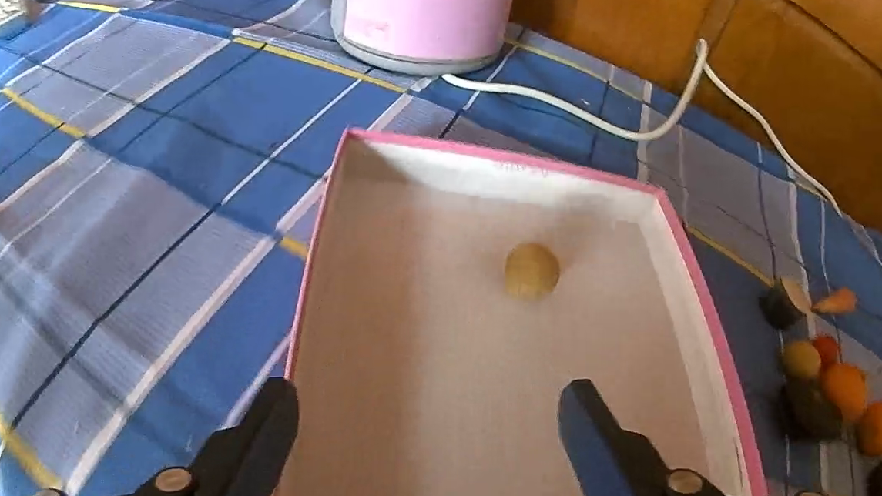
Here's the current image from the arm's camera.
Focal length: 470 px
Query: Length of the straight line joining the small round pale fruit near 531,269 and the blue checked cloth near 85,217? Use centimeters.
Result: 23.9 centimeters
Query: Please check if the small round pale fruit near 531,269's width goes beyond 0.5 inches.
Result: Yes
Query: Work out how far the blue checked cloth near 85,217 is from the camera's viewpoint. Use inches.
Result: 8.3 inches
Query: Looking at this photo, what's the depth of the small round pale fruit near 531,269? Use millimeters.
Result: 218 millimeters
